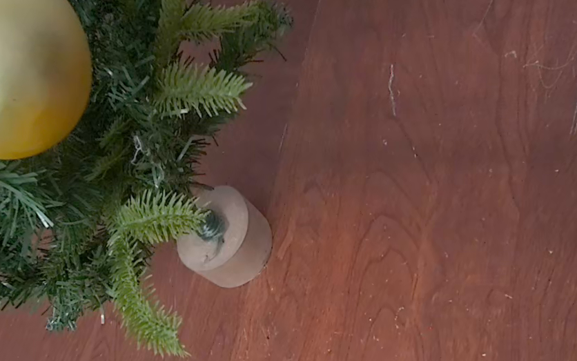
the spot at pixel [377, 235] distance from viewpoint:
39 cm
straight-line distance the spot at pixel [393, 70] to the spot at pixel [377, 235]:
15 cm
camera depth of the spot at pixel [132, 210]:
23 cm
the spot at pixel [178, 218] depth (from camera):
20 cm
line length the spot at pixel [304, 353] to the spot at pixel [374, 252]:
10 cm
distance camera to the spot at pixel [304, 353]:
37 cm
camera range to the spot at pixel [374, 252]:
38 cm
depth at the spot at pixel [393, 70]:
45 cm
